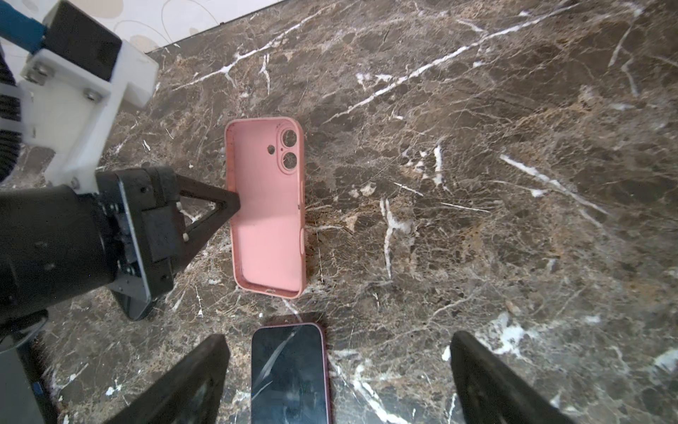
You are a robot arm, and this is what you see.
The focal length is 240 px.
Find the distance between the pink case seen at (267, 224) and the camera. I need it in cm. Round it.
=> The pink case seen at (267, 224) sits about 22 cm away.
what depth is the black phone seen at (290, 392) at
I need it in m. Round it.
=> Approximately 0.20 m.
